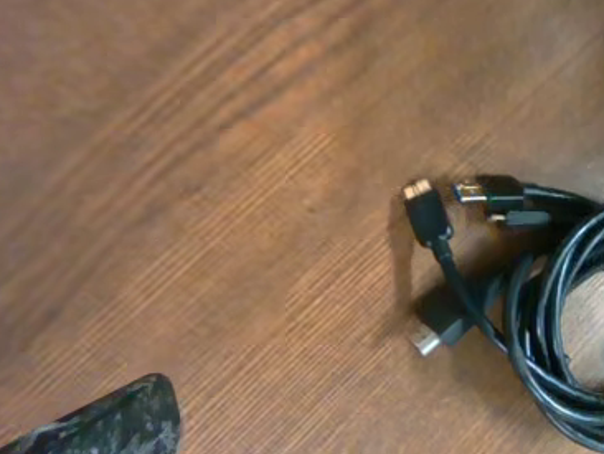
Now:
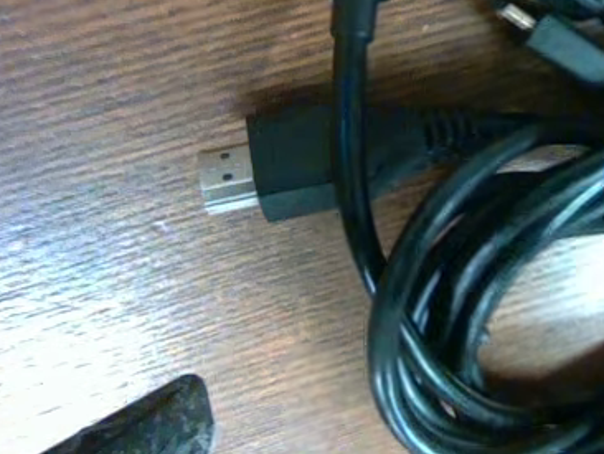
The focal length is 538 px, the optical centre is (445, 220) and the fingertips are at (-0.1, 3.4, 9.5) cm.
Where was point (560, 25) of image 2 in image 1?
[515, 211]
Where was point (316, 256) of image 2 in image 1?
[470, 369]
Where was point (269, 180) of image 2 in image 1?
[440, 327]
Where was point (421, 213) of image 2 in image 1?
[507, 308]
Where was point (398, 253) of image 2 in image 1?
[505, 325]
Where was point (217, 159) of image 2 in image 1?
[416, 333]
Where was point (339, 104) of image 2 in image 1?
[453, 283]
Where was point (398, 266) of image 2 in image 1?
[509, 330]
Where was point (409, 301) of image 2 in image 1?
[522, 346]
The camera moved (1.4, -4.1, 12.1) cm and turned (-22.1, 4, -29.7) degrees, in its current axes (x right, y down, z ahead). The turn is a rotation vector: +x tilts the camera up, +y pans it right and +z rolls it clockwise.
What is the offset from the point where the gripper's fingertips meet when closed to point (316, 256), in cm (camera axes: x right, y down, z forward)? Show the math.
Same point in image 1: (470, 369)
Lens distortion: small
Corrected for the turn = (470, 369) rotated by (22.1, -4, 29.7) degrees = (411, 150)
Shift in y = 150 − 256 = -106 px
Pixels from centre = 150 − 220 = -70 px
Depth = (focal length × move down − pixels from centre × move ahead) / shift = (538 × (-4.1) − (-70) × 12.1) / (-106) = (-2205.8 − (-847)) / (-106) = -1358.8 / (-106) = 12.8 cm
Right of the camera = (x − centre x) × depth / focal length = (316 − 445) × 12.8 / 538 = -3.1 cm
Down from the camera = (y − centre y) × depth / focal length = (256 − 220) × 12.8 / 538 = 0.9 cm
From the fingertips = (right, down, depth) − fingertips = (-3.1, 0.9, 12.8) − (-0.1, 3.4, 9.5) = (-3.0, -2.5, 3.3) cm
Would closing now pinch that exact spot? no
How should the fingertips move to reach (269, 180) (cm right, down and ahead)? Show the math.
Same point in image 1: (440, 327)
Lens distortion: small
Corrected for the turn = (440, 327) rotated by (22.1, -4, 29.7) degrees = (404, 100)
Shift in x = 404 − 269 = 135 px
Pixels from centre = 404 − 445 = -41 px
Depth = (focal length × move right − pixels from centre × move ahead) / shift = (538 × 1.4 − (-41) × 12.1) / 135 = (753.2 − (-496.1)) / 135 = 1249.3 / 135 = 9.3 cm
Right of the camera = (x − centre x) × depth / focal length = (269 − 445) × 9.3 / 538 = -3.0 cm
Down from the camera = (y − centre y) × depth / focal length = (180 − 220) × 9.3 / 538 = -0.7 cm
From the fingertips = (right, down, depth) − fingertips = (-3.0, -0.7, 9.3) − (-0.1, 3.4, 9.5) = (-2.9, -4.1, -0.2) cm
Would closing now pinch that exact spot? no
